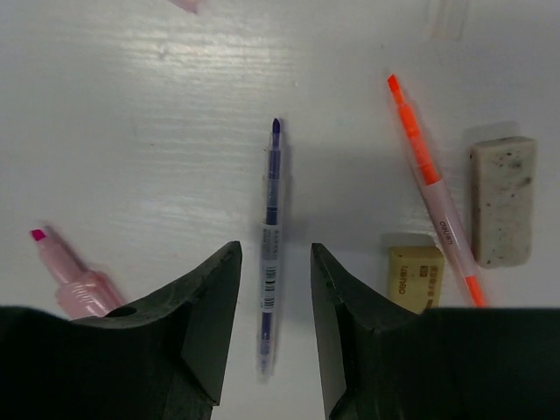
Of the surface at 374,112 and the surface at 38,403, the shallower in depth is the surface at 38,403.
The straight-line distance between the surface at 89,137 and the surface at 38,403 is 14.5 cm.
The camera sees the surface at 75,206 at a depth of 16.9 cm.
